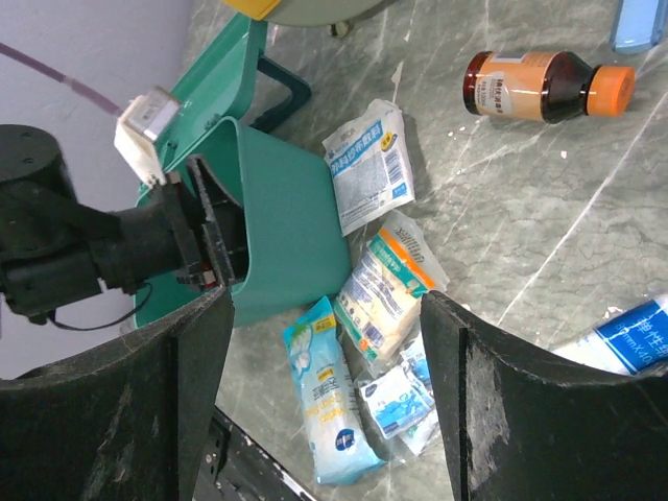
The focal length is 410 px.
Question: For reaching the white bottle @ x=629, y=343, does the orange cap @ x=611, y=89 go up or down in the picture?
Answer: down

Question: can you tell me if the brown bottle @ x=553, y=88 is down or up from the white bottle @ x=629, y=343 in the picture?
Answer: up

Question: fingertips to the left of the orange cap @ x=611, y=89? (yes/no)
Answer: Yes.

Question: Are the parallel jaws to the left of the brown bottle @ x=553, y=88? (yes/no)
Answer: Yes.

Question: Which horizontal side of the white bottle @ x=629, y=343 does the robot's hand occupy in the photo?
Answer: left

